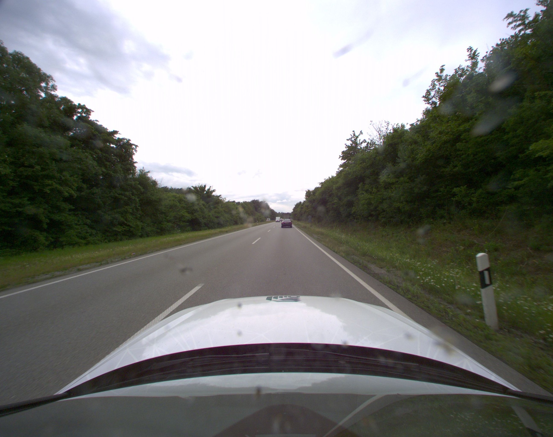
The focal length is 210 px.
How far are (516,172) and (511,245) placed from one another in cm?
296

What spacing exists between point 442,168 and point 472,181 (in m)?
1.31

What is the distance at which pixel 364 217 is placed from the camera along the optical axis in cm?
2020

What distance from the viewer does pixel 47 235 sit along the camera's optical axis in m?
14.1

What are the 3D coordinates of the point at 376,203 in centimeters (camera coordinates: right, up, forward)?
(751, 111, 1625)

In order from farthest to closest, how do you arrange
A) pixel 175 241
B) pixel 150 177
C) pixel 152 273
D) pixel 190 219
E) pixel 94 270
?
pixel 190 219
pixel 150 177
pixel 175 241
pixel 94 270
pixel 152 273

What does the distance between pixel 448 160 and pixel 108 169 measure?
2723 cm

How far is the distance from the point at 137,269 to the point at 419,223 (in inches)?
537

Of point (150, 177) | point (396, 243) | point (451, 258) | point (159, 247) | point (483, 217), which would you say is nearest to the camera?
point (451, 258)

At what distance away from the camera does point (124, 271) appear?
6.25m

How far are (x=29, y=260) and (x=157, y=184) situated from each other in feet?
69.1

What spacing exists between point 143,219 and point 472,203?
102 feet

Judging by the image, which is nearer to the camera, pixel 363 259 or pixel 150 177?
pixel 363 259

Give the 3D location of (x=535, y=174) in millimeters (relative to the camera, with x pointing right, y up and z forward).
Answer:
(7480, 1239, 6069)

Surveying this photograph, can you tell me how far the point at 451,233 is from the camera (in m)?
8.91

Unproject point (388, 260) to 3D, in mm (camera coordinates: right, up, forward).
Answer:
(3772, -1462, 7193)

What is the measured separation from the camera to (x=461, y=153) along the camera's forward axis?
7.89 metres

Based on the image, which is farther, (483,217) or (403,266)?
(483,217)

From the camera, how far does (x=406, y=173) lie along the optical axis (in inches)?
456

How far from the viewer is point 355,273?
5.64 meters

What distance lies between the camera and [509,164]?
7312 millimetres

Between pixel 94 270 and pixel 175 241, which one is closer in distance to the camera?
pixel 94 270

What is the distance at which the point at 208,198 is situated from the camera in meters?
53.9
